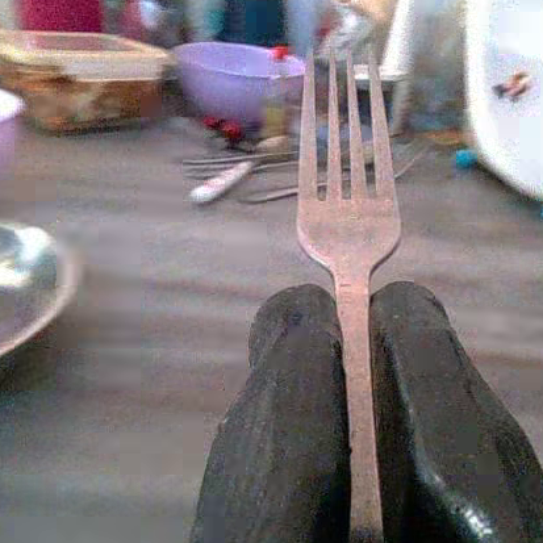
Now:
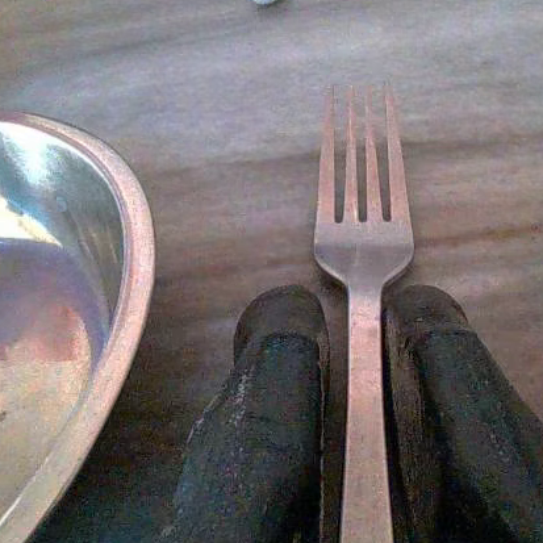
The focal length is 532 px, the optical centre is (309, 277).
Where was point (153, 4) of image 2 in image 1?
[134, 185]
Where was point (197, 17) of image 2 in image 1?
[156, 199]
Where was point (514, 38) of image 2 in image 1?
hidden
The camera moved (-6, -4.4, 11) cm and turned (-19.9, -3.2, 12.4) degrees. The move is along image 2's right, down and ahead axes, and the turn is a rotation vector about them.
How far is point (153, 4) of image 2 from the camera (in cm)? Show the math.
Match in image 1: (134, 185)
Lens distortion: small
With the camera's turn undone = (134, 185) rotated by (19.9, 3.2, -12.4) degrees = (110, 23)
Disparity in x = 110 − 153 = -43 px
Pixels from centre = 110 − 309 = -199 px
Depth = (focal length × move right − pixels from centre × move ahead) / disparity = (532 × (-6) − (-199) × 11) / (-43) = (-3192 − (-2189)) / (-43) = -1003 / (-43) = 23.3 cm
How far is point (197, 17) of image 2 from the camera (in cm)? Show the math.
Match in image 1: (156, 199)
Lens distortion: small
With the camera's turn undone = (156, 199) rotated by (19.9, 3.2, -12.4) degrees = (137, 33)
Disparity in x = 137 − 197 = -60 px
Pixels from centre = 137 − 309 = -172 px
Depth = (focal length × move right − pixels from centre × move ahead) / disparity = (532 × (-6) − (-172) × 11) / (-60) = (-3192 − (-1892)) / (-60) = -1300 / (-60) = 21.7 cm
